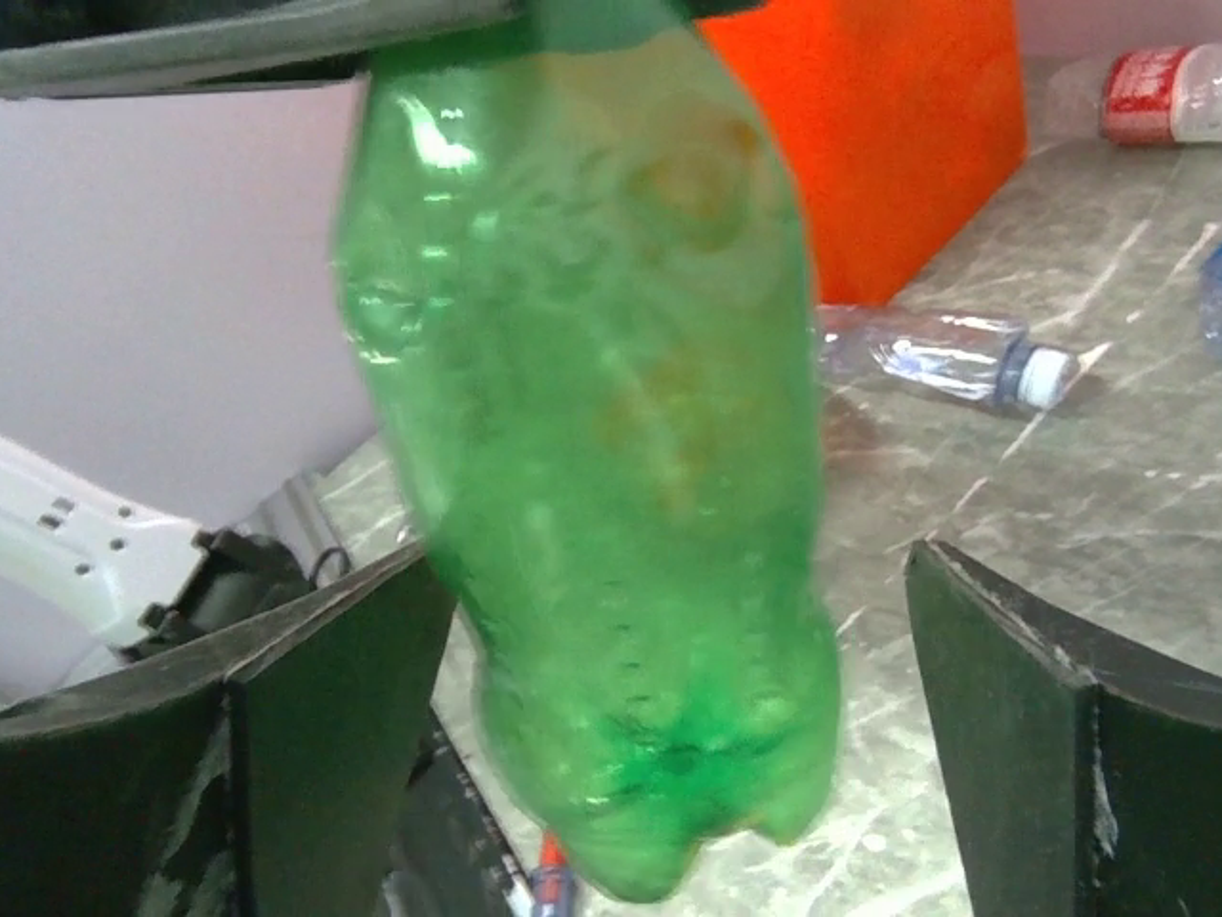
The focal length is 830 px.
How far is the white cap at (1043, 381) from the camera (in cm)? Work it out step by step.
Actual size ≈ 3.3 cm
Endpoints: (1031, 406), (1059, 350)
Size in pixels = √((1059 - 1031)² + (406 - 350)²) = 63 px
Distance = focal length × actual size / size in pixels = 830 × 3.3 / 63 = 43.5 cm
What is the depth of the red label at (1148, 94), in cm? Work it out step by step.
Actual size ≈ 4.4 cm
Endpoints: (1107, 86), (1174, 100)
Size in pixels = √((1174 - 1107)² + (100 - 86)²) = 68 px
Distance = focal length × actual size / size in pixels = 830 × 4.4 / 68 = 53.7 cm
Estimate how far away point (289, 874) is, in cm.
9.3
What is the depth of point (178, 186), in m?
0.620
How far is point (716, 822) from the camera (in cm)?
12.2
